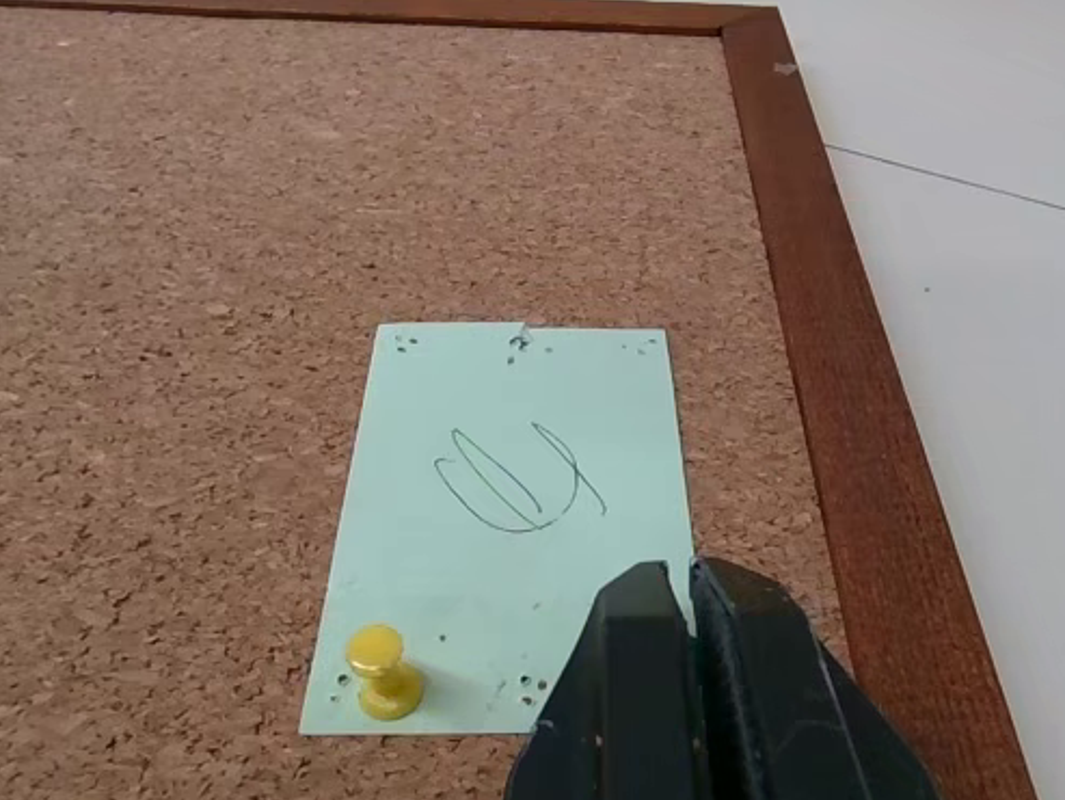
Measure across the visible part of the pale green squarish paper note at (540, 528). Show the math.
Actual size: about 5.0 cm
Opposite edges: (340, 528), (690, 528)
Size in pixels = 690 - 340 = 350 px
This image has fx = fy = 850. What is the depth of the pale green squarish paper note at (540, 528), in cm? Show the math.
Depth = focal length * actual size / size in pixels = 850 * 5.0 / 350 = 12.1 cm
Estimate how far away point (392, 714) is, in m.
0.102
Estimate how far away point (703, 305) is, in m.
0.156
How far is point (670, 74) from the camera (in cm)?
21.6
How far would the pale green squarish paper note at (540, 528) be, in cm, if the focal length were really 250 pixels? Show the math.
Depth = focal length * actual size / size in pixels = 250 * 5.0 / 350 = 3.6 cm
